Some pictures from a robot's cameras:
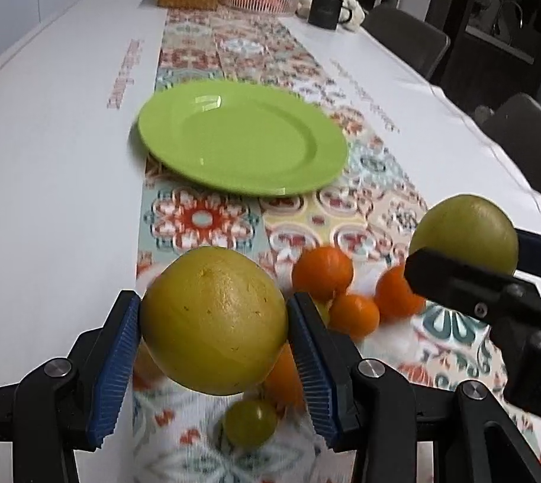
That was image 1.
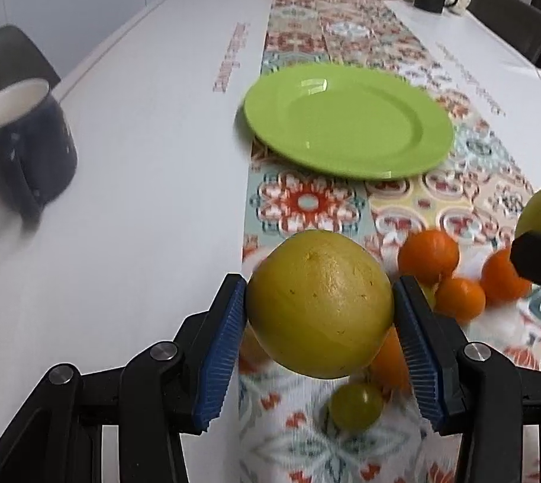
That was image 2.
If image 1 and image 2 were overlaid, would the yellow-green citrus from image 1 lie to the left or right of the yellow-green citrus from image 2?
Left.
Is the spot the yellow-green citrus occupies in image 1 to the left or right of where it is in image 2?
Left.
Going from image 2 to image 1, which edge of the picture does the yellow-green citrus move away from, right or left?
Right.
